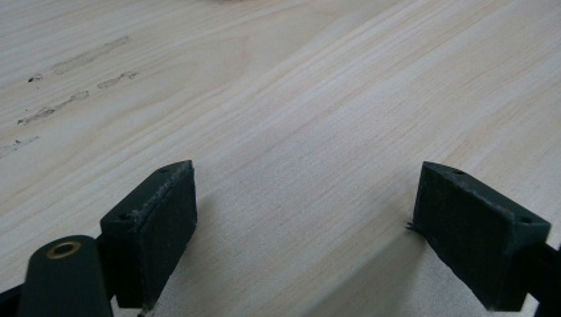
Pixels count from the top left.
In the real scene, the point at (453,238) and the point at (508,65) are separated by 12 centimeters, point to point.
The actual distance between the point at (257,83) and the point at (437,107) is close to 9 centimeters.
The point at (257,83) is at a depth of 14 centimeters.
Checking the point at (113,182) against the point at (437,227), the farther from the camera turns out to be the point at (113,182).
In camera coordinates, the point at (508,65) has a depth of 15 centimeters.
